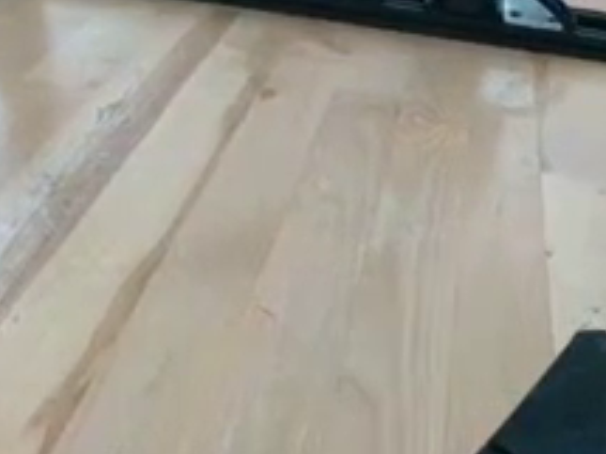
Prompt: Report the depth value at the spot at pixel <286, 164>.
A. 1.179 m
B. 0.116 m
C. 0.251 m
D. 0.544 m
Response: D

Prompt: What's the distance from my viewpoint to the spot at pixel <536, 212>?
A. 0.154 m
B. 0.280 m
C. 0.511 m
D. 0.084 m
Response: C

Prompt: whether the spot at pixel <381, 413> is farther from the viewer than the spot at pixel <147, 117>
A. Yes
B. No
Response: B

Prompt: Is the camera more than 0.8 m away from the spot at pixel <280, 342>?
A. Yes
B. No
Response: B

